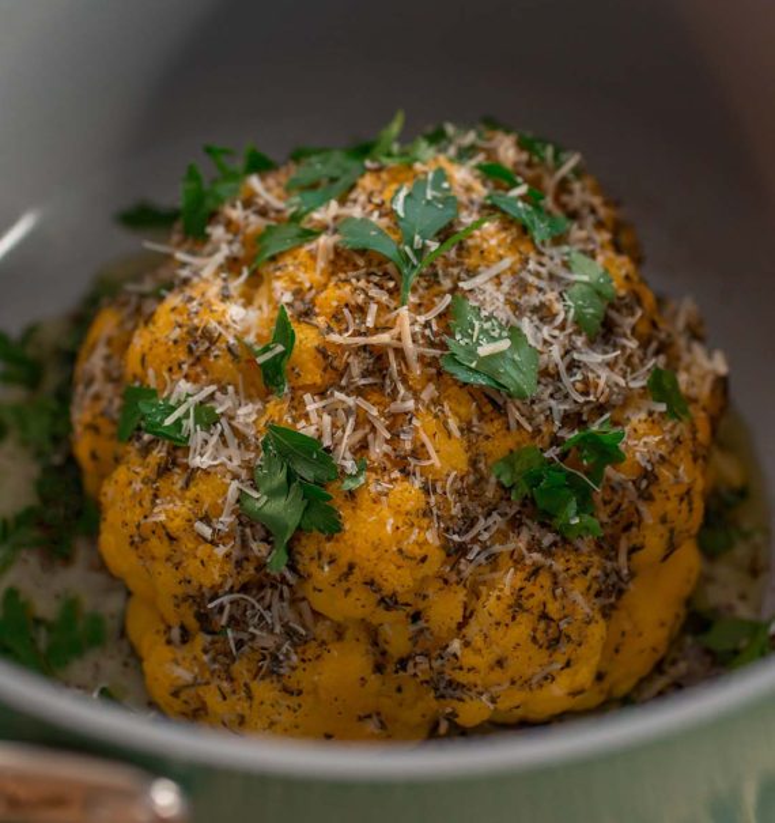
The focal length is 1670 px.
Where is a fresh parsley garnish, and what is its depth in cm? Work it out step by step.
Pixel: (291, 490)
Endpoints: (280, 570), (294, 430)
Apparent size = √((294 − 280)² + (570 − 430)²) = 141 px
Actual size ≈ 3.4 cm
Distance from the camera = focal length × actual size ÷ apparent size = 1670 × 3.4 ÷ 141 = 40.3 cm
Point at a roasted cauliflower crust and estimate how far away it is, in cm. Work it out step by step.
Pixel: (427, 486)
Endpoints: (101, 502), (710, 442)
Apparent size = √((710 − 101)² + (502 − 442)²) = 612 px
Actual size ≈ 15.4 cm
Distance from the camera = focal length × actual size ÷ apparent size = 1670 × 15.4 ÷ 612 = 42.0 cm
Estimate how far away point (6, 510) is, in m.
0.479
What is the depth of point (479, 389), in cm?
41.6
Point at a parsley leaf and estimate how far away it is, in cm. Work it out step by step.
Pixel: (412, 226)
Endpoints: (347, 248), (456, 199)
Apparent size = √((456 − 347)² + (248 − 199)²) = 120 px
Actual size ≈ 3.0 cm
Distance from the camera = focal length × actual size ÷ apparent size = 1670 × 3.0 ÷ 120 = 41.8 cm
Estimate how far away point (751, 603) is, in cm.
47.4
